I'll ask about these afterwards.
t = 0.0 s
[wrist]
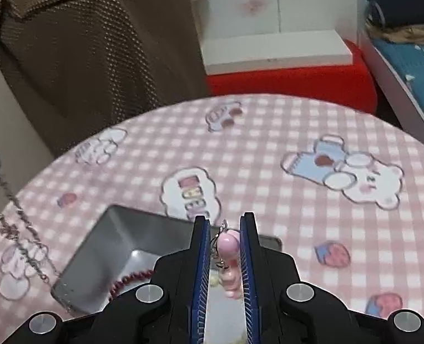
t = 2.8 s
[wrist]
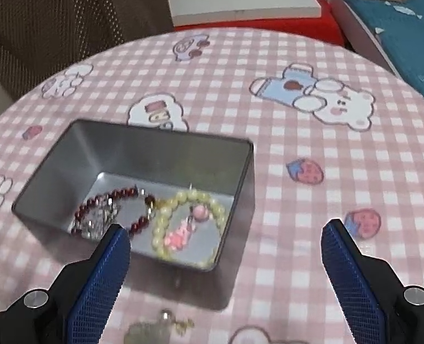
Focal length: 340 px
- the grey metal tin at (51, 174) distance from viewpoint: 23.8 centimetres
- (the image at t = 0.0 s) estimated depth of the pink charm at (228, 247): 12.9 centimetres
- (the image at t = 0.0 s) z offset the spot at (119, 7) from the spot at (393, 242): 48.0 centimetres
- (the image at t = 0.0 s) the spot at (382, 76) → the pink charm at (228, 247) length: 133.7 centimetres
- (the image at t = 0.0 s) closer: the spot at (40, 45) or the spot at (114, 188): The spot at (114, 188)
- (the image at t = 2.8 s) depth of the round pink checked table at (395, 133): 29.9 centimetres
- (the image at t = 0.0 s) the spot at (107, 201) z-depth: 37.9 centimetres
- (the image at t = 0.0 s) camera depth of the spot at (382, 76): 121.1 centimetres
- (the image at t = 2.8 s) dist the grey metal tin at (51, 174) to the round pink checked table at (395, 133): 30.7 centimetres
